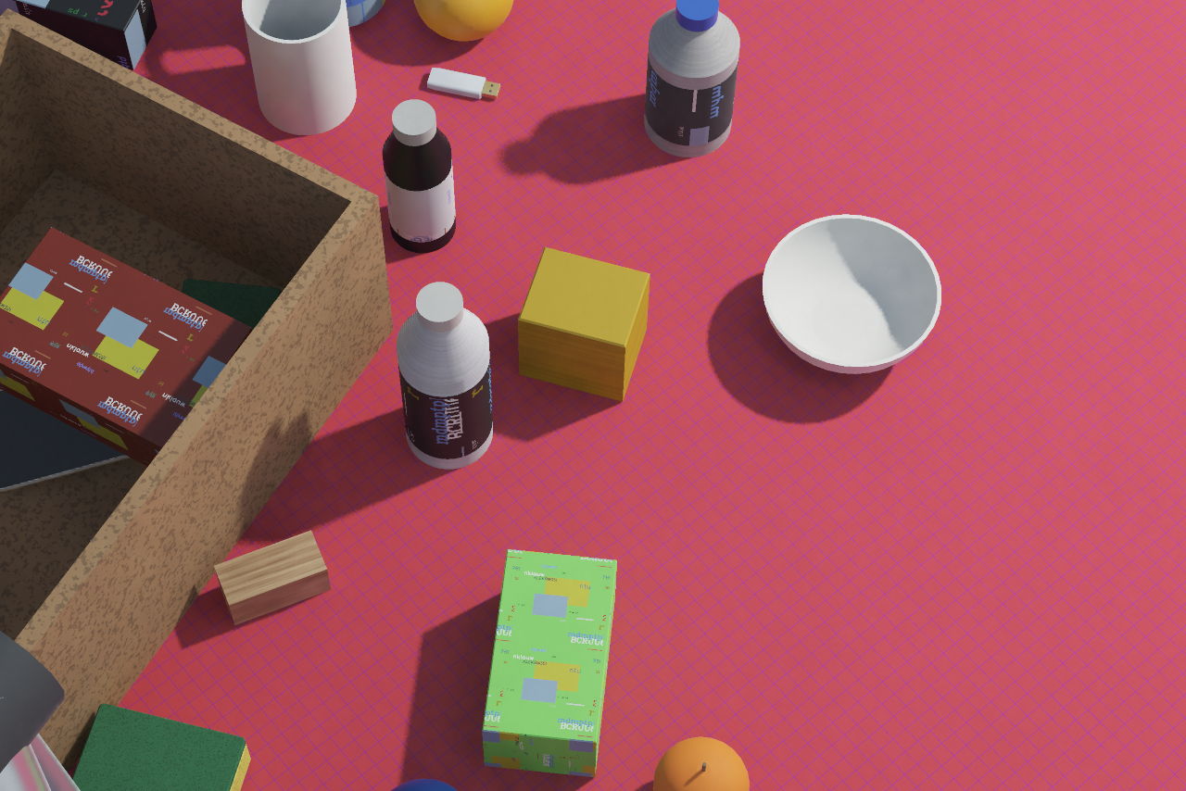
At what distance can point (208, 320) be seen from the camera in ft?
5.190

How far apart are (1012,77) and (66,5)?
71.5 centimetres

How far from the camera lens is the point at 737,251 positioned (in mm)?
1757

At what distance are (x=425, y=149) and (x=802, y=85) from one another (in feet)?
1.087

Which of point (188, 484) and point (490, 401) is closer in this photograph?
point (188, 484)

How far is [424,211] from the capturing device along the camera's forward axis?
170.5 cm

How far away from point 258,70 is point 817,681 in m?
0.602

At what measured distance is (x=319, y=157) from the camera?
179.2 centimetres

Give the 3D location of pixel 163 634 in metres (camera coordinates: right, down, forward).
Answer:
(-0.284, 0.158, 1.592)

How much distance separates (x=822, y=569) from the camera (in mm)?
1632

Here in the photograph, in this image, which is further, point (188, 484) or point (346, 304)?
point (346, 304)

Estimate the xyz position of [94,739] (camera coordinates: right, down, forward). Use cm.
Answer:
(-31.6, 21.8, 152.8)

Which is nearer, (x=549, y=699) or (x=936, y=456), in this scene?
(x=549, y=699)

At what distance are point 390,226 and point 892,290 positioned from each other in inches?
14.40

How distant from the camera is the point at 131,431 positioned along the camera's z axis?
5.092 ft

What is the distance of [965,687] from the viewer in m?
1.592

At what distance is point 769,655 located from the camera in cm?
160.1
